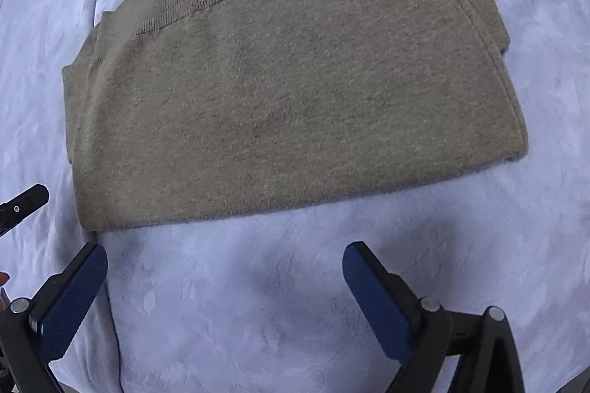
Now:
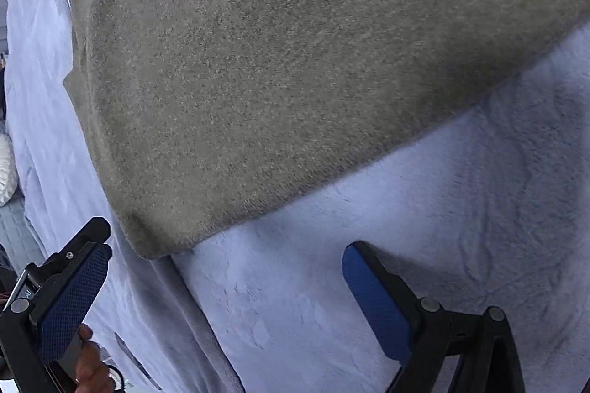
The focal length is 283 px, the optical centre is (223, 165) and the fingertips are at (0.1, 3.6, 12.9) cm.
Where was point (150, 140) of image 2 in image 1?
[124, 153]
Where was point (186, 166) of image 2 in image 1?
[142, 179]
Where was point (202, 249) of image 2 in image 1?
[127, 234]
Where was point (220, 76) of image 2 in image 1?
[188, 143]
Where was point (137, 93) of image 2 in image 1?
[130, 121]
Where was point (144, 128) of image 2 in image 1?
[123, 144]
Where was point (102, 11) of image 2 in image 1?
[131, 54]
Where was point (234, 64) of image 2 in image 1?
[198, 141]
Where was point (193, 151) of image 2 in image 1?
[151, 173]
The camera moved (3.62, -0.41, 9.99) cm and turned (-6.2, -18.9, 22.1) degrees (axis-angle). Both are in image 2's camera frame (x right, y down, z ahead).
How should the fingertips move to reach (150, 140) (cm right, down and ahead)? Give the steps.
Same point in image 1: (124, 153)
Lens distortion: small
Without the rotation = (124, 153) rotated by (6.2, 18.9, -22.1) degrees = (216, 143)
Disparity in x = 216 − 150 = 66 px
Pixels from centre = 216 − 223 = -7 px
Depth = (focal length × move right − pixels from centre × move ahead) / disparity = (283 × 3.62 − (-7) × 9.99) / 66 = (1024.46 − (-69.93)) / 66 = 1094.39 / 66 = 16.6 cm
Right of the camera ≈ -4.4 cm
Down from the camera ≈ -1.5 cm
From the fingertips = (right, down, depth) − fingertips = (-4.4, -1.5, 16.6) − (0.1, 3.6, 12.9) = (-4.5, -5.1, 3.7) cm
Would the fingertips close on that exact spot? no
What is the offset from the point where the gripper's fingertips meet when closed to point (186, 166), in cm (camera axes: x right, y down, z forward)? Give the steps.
Same point in image 1: (142, 179)
Lens distortion: small
Without the rotation = (142, 179) rotated by (6.2, 18.9, -22.1) degrees = (240, 160)
Disparity in x = 240 − 186 = 54 px
Pixels from centre = 240 − 223 = 17 px
Depth = (focal length × move right − pixels from centre × move ahead) / disparity = (283 × 3.62 − 17 × 9.99) / 54 = (1024.46 − 169.83) / 54 = 854.63 / 54 = 15.8 cm
Right of the camera = (x − centre x) × depth / focal length = (186 − 223) × 15.8 / 283 = -2.1 cm
Down from the camera = (y − centre y) × depth / focal length = (166 − 165) × 15.8 / 283 = 0.1 cm
From the fingertips = (right, down, depth) − fingertips = (-2.1, 0.1, 15.8) − (0.1, 3.6, 12.9) = (-2.2, -3.5, 2.9) cm
Would the fingertips close on that exact spot? no
